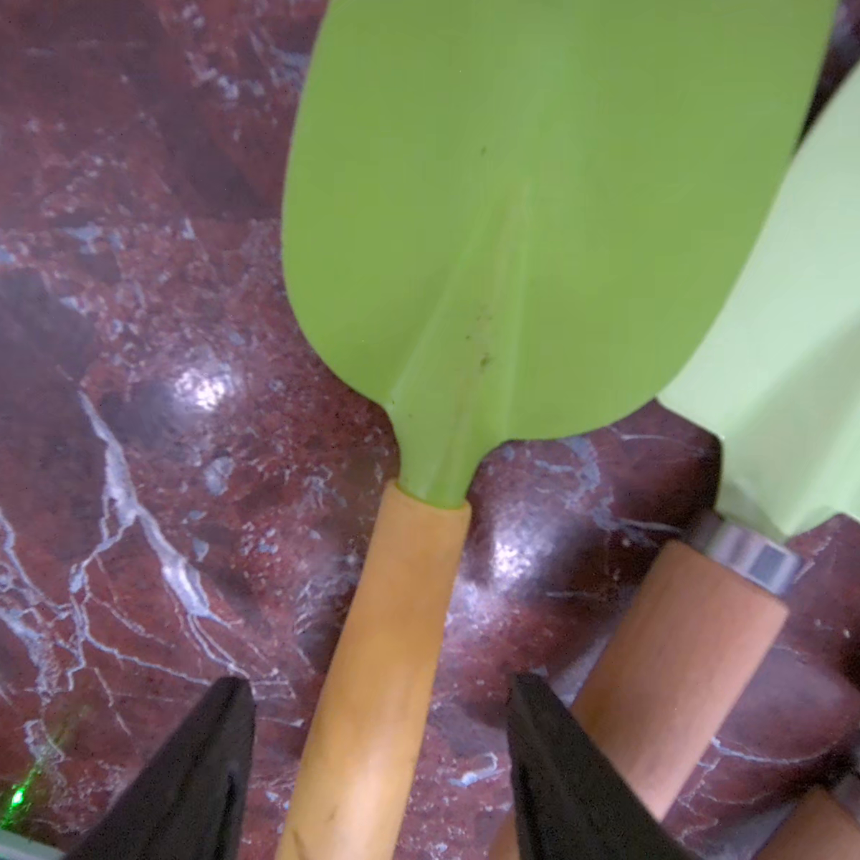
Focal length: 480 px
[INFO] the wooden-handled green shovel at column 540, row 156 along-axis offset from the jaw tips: 20 millimeters.
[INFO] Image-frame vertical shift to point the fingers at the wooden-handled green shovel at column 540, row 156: Up.
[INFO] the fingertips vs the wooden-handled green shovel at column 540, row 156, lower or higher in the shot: Lower.
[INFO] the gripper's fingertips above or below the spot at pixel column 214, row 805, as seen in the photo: Above.
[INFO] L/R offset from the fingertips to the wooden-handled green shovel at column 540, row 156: Right: 25 millimeters.
